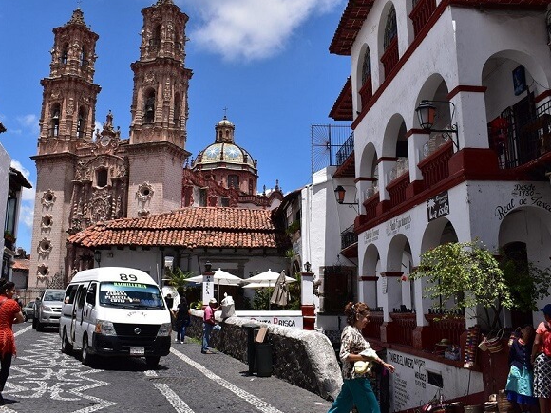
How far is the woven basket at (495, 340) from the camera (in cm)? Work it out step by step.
Edges: (494, 330), (494, 353)
True size ≈ 33.7 cm
Apparent size = 353 - 330 = 23 px
Focal length ≈ 600 px
Distance from the camera = focal length × true size / apparent size = 600 × 33.7 / 23 = 879.1 cm
